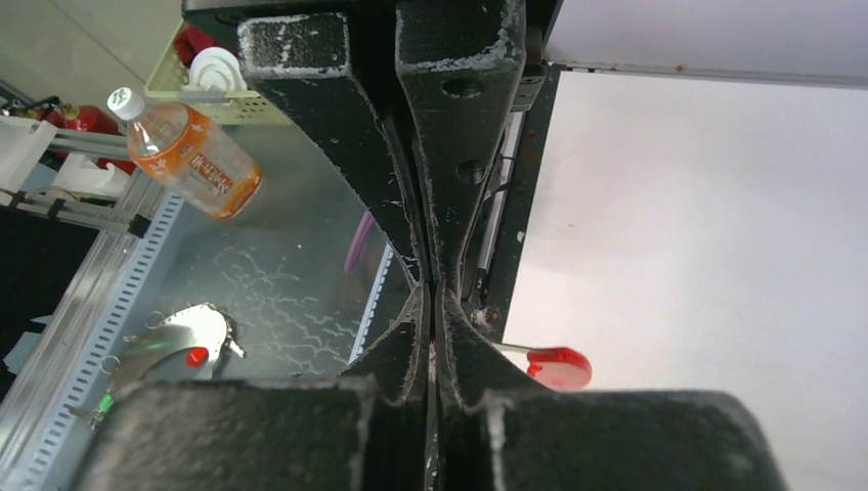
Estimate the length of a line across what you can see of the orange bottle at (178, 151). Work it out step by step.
True size ≈ 9.3 cm
Edges: (158, 181), (203, 115)
Size in the image = √((203 − 158)² + (181 − 115)²) = 80 px
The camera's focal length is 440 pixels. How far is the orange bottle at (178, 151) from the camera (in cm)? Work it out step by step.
Depth = focal length × true size ÷ size in the image = 440 × 9.3 ÷ 80 = 51.2 cm
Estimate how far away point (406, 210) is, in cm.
12.6
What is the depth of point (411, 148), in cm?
10.9
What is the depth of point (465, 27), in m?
0.072
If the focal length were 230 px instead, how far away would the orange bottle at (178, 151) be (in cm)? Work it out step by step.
Depth = focal length × true size ÷ size in the image = 230 × 9.3 ÷ 80 = 26.7 cm
